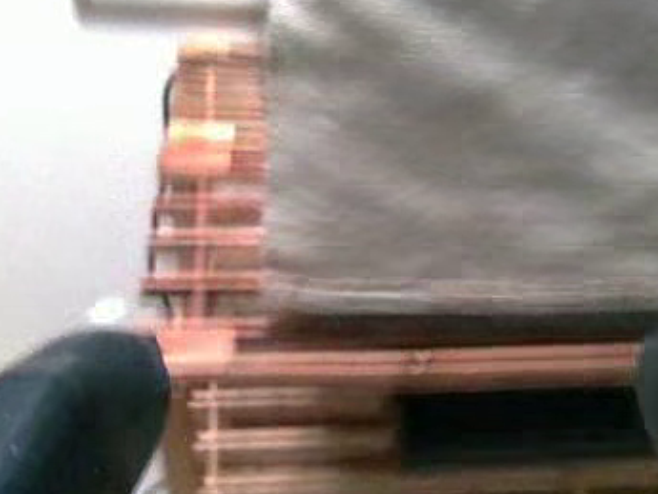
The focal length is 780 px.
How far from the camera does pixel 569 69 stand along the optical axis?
317 millimetres

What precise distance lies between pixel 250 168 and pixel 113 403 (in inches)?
18.75

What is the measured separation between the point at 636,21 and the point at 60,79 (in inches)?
23.84

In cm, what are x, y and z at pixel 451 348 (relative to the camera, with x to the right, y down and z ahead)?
(6.3, 5.3, 39.5)

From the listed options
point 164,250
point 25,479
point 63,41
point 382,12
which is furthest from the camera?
point 63,41

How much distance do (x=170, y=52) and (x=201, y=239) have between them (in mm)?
356

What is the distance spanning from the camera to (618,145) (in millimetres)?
338

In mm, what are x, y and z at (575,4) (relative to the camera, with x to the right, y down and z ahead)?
(96, -93, 303)

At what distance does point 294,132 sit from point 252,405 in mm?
320

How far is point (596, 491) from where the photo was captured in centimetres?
56.1

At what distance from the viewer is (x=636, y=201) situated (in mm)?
353

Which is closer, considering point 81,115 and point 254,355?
point 254,355

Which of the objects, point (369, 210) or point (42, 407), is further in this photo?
point (369, 210)

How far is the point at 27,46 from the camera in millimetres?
750

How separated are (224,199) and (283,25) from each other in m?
0.219

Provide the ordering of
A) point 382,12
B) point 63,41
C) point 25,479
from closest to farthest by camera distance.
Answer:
point 25,479 → point 382,12 → point 63,41

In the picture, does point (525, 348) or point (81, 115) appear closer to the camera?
point (525, 348)

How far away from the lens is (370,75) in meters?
0.317

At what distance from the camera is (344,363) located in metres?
0.377

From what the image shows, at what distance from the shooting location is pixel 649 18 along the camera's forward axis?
1.008 ft

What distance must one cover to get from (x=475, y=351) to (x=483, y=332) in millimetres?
13

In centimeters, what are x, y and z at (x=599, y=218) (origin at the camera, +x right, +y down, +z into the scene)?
(12.5, -1.3, 35.6)

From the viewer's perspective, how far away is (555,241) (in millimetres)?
361
